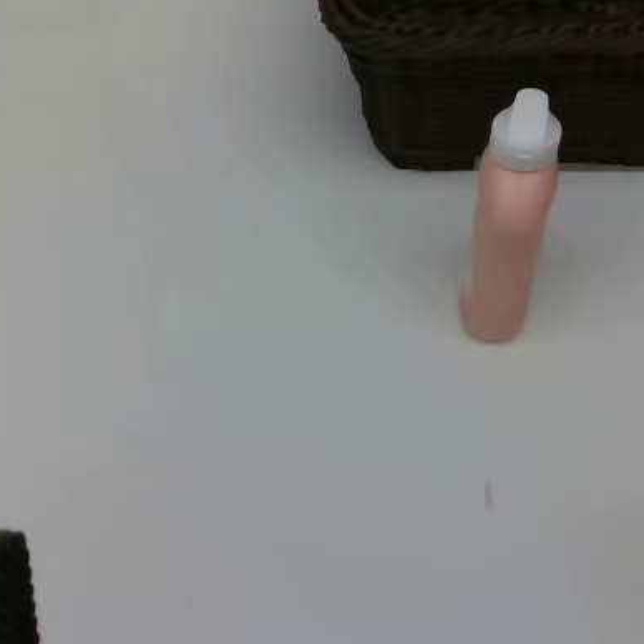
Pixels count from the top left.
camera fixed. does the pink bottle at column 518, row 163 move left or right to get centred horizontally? left
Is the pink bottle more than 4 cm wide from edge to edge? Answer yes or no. no
